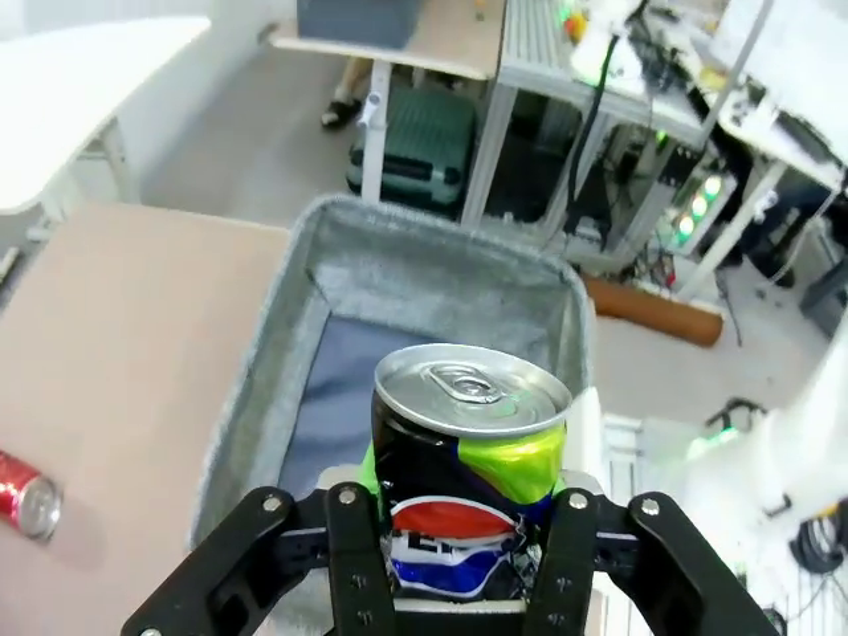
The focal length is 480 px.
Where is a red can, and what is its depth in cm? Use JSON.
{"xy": [31, 497], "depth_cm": 24.8}
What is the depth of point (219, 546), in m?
0.089
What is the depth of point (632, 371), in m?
1.373
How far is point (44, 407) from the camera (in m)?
0.318
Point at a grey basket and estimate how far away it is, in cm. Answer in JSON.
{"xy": [372, 23], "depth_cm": 114.7}
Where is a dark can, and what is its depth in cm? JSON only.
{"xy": [467, 418], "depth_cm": 10.9}
